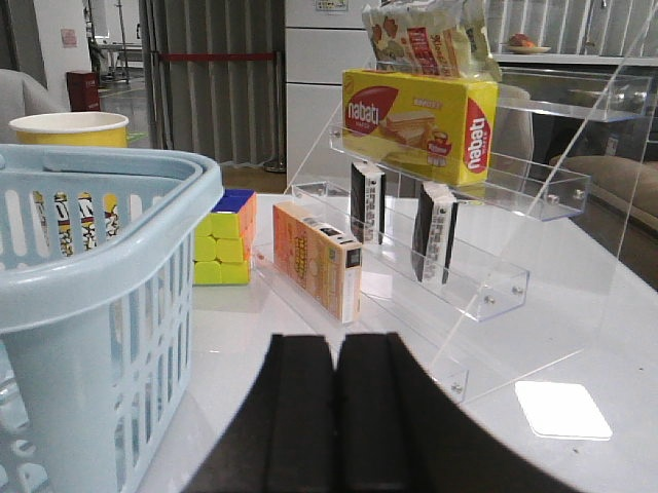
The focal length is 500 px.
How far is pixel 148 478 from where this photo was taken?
330 mm

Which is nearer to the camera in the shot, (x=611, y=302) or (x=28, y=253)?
(x=28, y=253)

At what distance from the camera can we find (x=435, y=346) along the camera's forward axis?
475 millimetres

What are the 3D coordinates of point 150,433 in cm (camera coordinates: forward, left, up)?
(32.3, 11.1, -12.6)

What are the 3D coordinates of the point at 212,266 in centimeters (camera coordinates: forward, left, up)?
(57.2, 12.8, -3.6)

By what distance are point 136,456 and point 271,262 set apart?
0.342 m

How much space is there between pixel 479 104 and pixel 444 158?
56 mm

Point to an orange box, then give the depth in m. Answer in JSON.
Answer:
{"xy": [319, 257], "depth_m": 0.513}

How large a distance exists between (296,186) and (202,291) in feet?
0.559

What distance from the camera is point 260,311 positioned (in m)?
0.533

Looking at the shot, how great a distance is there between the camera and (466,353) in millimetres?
469

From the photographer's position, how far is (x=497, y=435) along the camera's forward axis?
1.225ft

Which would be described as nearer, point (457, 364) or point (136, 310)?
point (136, 310)

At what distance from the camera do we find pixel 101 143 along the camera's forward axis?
0.539 m

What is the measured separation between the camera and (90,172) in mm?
385

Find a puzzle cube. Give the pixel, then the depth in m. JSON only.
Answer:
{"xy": [227, 235], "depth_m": 0.554}

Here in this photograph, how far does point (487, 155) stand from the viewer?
18.19 inches

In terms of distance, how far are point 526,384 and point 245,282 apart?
1.031 feet

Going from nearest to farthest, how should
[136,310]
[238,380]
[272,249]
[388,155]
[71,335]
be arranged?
1. [71,335]
2. [136,310]
3. [238,380]
4. [388,155]
5. [272,249]
